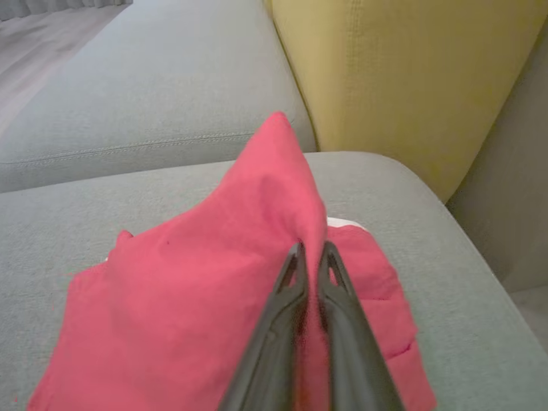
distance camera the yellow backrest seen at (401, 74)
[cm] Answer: Somewhere near 37.4 cm.
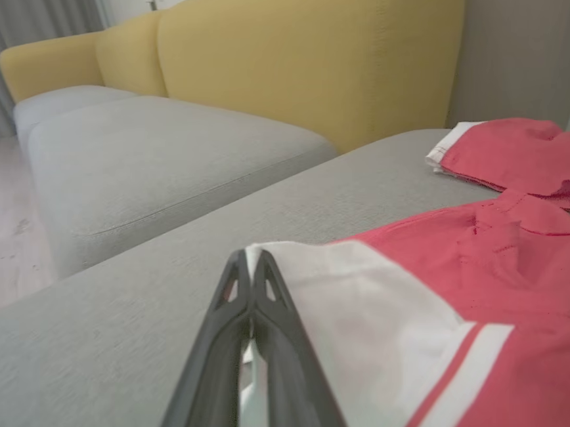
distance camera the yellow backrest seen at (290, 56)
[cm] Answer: Somewhere near 75.0 cm.
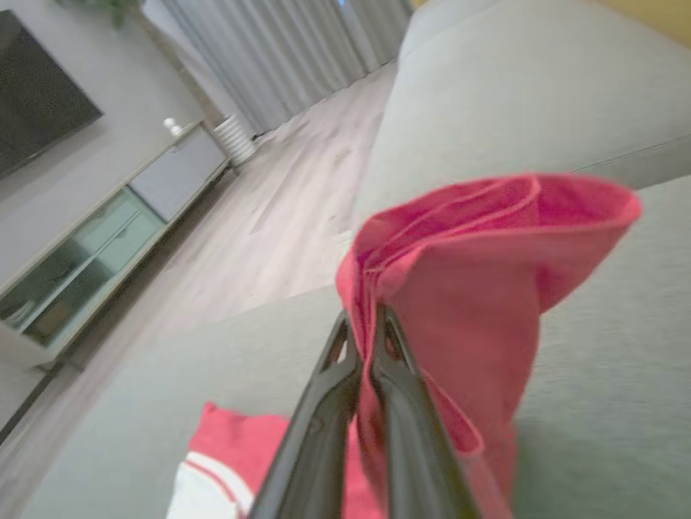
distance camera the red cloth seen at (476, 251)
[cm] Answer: Somewhere near 10.0 cm.
